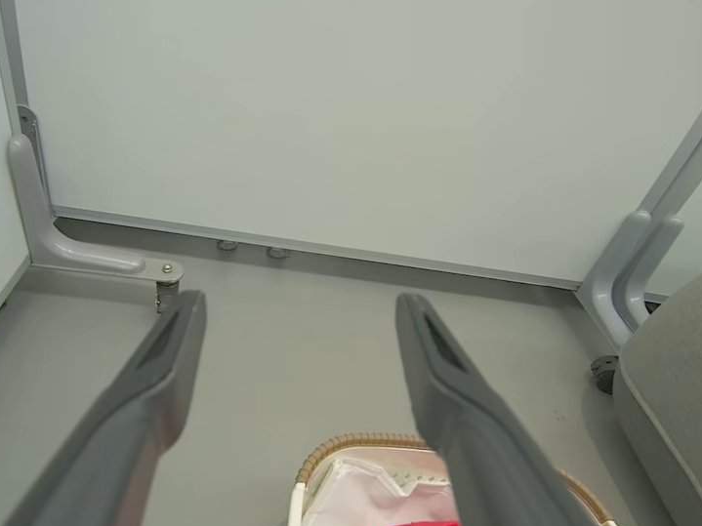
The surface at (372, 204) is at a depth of 80.4cm.
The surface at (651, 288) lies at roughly 96.6cm from the camera.
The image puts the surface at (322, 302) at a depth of 84.4cm.
